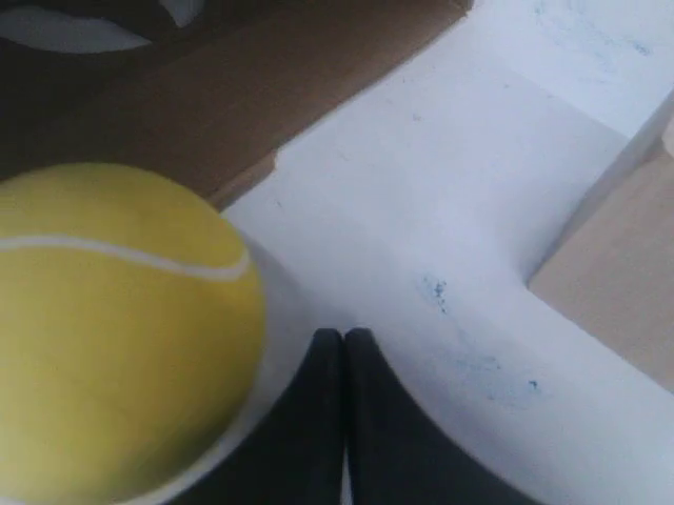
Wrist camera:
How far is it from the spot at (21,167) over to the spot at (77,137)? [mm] That's roughly 17 millimetres.
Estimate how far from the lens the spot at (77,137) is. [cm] 15.1 centimetres or so.
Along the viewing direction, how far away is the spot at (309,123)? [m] Looks like 0.176 metres.
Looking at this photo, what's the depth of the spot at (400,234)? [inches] 6.4 inches, roughly.
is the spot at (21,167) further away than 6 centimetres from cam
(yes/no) yes
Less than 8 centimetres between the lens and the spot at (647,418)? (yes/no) no
